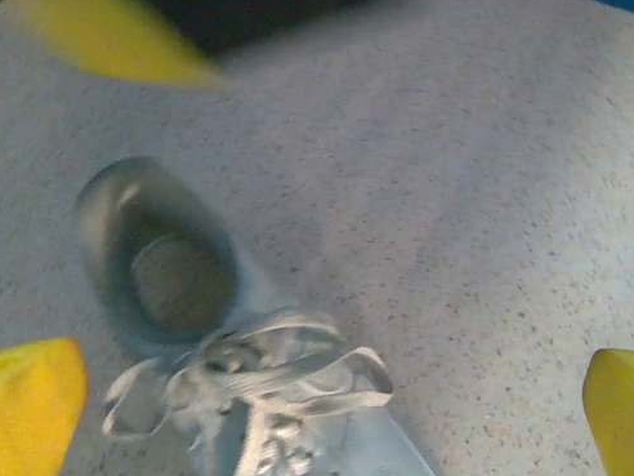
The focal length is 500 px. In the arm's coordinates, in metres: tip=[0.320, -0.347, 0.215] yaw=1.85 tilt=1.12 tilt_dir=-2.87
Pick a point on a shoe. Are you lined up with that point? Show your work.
Shoe: at (278, 405)
Going straight down, the gripper lands at: (332, 471)
Error right in the image ≈ -0.020 m
Error up in the image ≈ 0.019 m
Image right, in the arm's axes = (cos(yaw), sin(yaw)) = (cos(1.85), sin(1.85)) = (-0.276, 0.961)
Image up, in the arm's axes = (-sin(yaw), cos(yaw)) = (-0.961, -0.276)
Move = error right × image right + error up × image up = -0.020 × (-0.276, 0.961) + 0.019 × (-0.961, -0.276) = (-0.013, -0.024) m
New position = tip + move = (0.320, -0.347) + (-0.013, -0.024) = (0.307, -0.371) m
Distance to move = √((-0.013)² + (-0.024)²) = 0.027 m
Lined up (within 0.02 m)? 0.027 ≥ 0.02, so no
